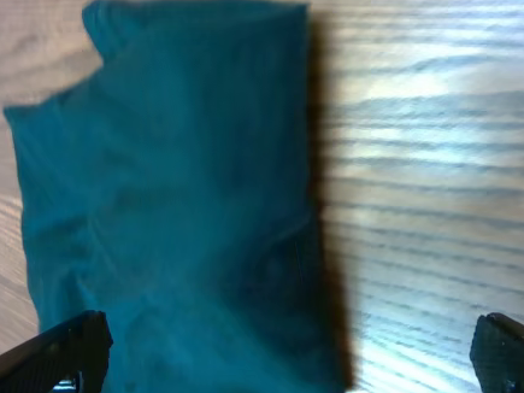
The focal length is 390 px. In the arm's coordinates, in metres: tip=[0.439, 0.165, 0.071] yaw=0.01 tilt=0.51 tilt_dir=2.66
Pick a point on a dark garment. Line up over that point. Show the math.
Dark garment: pixel (171, 235)
Where the gripper would land: (375, 240)
Offset right in the picture ≈ -0.058 m
Offset up in the picture ≈ 0.010 m
Picture right, in the arm's axes = (cos(yaw), sin(yaw)) = (cos(0.01), sin(0.01)) = (1.000, 0.010)
Picture up, in the arm's axes = (-sin(yaw), cos(yaw)) = (-0.010, 1.000)
Move = offset right × picture right + offset up × picture up = -0.058 × (1.000, 0.010) + 0.010 × (-0.010, 1.000) = (-0.058, 0.009) m
Target = tip + move = (0.439, 0.165) + (-0.058, 0.009) = (0.381, 0.174) m
Length of the move = √((-0.058)² + 0.009²) = 0.059 m
Lined up to begin with (within 0.02 m)? 0.059 ≥ 0.02, so no
